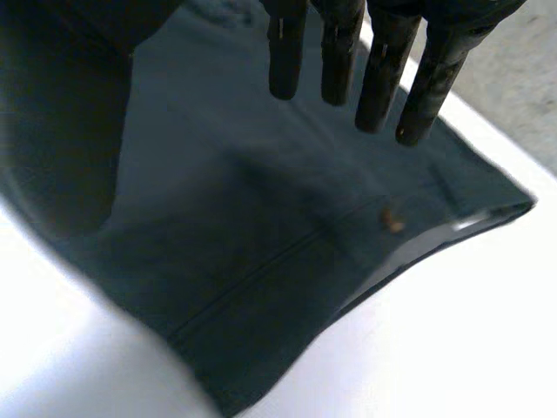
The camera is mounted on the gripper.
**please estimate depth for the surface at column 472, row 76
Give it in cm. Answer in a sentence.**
I'd say 61.7 centimetres.

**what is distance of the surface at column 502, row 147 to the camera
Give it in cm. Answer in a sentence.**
It's about 57.7 centimetres away.

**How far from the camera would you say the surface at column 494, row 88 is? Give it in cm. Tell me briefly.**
59.9 centimetres or so.

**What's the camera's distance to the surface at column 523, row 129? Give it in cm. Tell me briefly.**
Close to 58.8 centimetres.

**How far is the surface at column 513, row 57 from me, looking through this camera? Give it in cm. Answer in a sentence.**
The camera is 56.9 centimetres from the surface at column 513, row 57.

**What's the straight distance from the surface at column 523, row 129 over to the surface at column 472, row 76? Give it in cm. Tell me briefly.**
About 12.9 centimetres.

